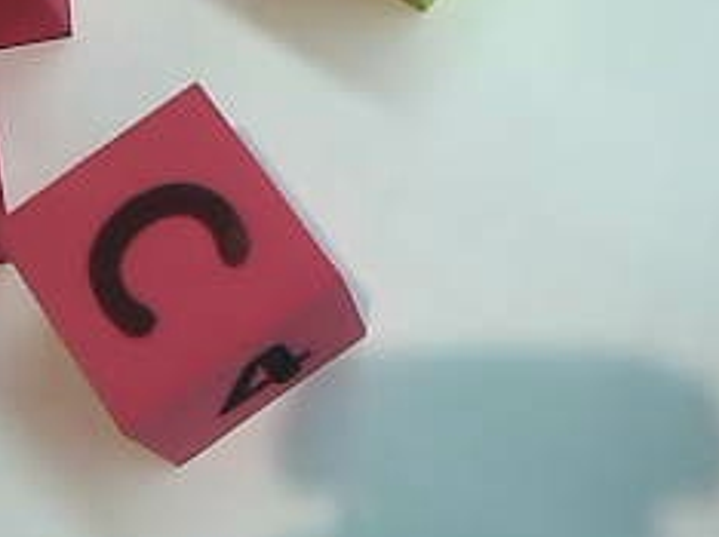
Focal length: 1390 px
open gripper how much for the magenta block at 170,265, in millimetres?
49 millimeters
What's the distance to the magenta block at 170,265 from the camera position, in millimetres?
265 millimeters
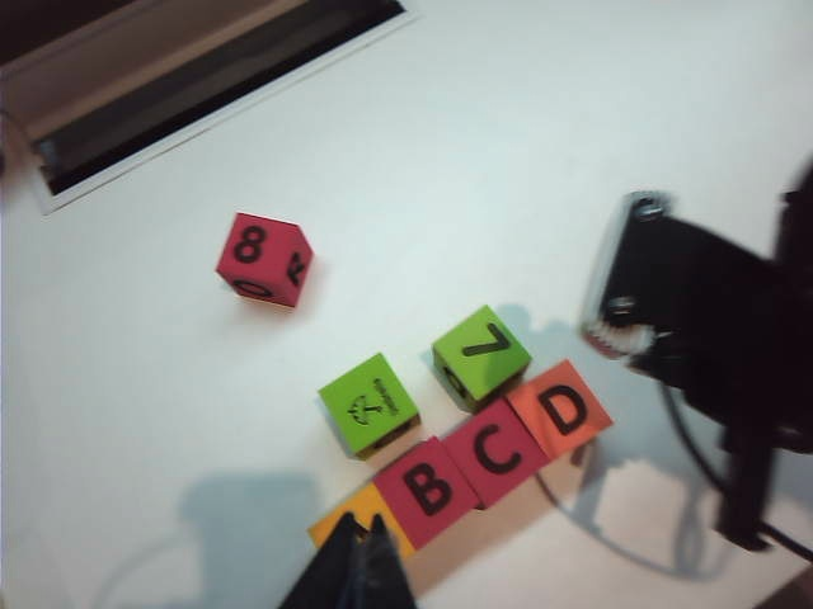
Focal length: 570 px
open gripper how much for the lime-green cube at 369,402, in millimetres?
50 millimeters
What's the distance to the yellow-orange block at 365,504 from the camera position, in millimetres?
367 millimeters
